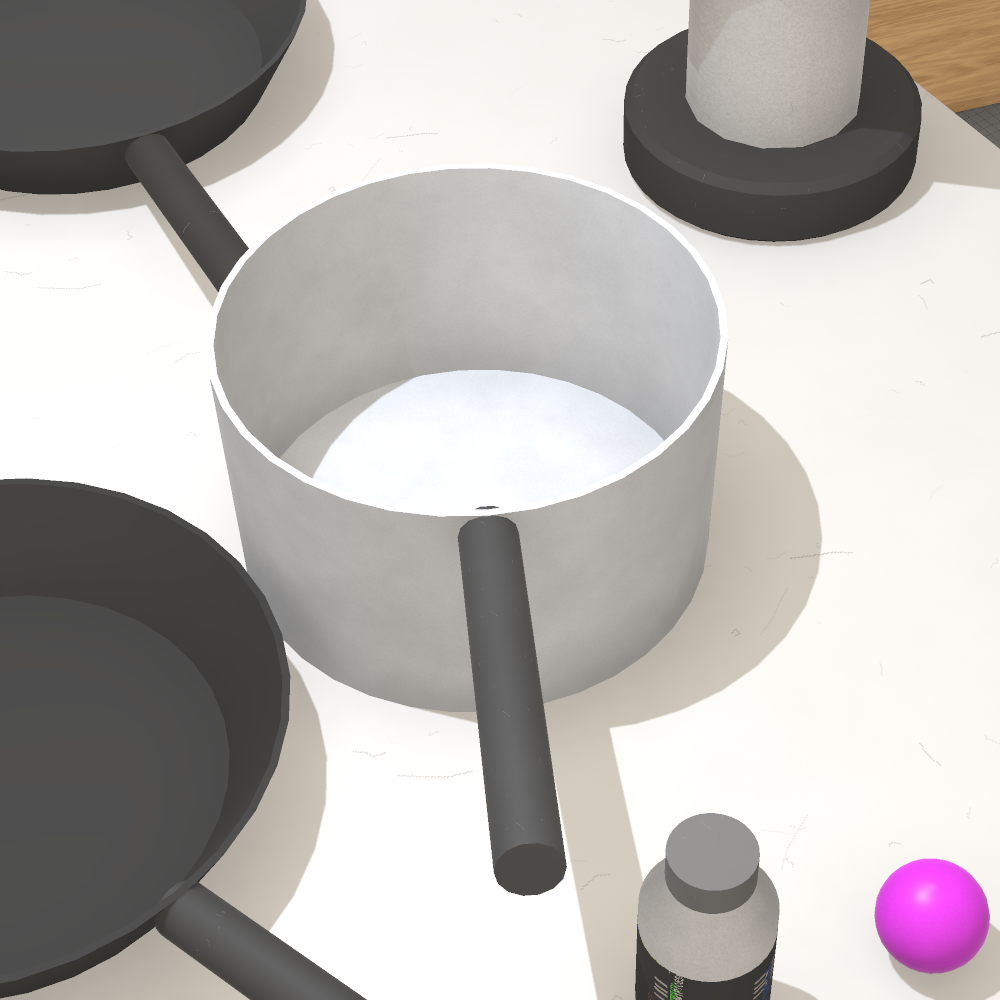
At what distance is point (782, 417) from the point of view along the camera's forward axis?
102.3cm

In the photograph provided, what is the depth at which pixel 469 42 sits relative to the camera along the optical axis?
1.220 m

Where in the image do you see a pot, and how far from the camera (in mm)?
(471, 405), 1027 mm

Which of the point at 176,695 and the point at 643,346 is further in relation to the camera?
the point at 643,346

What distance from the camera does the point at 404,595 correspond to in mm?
865

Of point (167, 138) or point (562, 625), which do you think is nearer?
point (562, 625)

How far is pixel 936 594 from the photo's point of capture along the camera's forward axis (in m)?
0.950

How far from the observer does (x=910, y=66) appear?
6.908 feet

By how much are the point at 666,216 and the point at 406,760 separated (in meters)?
0.343

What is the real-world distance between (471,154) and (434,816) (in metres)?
0.400

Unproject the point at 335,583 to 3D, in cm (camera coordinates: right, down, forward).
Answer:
(-6.2, 3.1, 87.7)

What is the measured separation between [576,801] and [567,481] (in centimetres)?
16.4

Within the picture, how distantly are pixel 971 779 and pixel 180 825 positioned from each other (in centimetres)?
29.9

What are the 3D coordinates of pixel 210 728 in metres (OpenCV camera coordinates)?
(-0.112, 0.088, 0.906)

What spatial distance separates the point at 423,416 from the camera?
3.355 ft

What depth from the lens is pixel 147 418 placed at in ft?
3.385

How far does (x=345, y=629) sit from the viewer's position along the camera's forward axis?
89.6 centimetres

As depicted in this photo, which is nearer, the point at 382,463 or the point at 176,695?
the point at 176,695
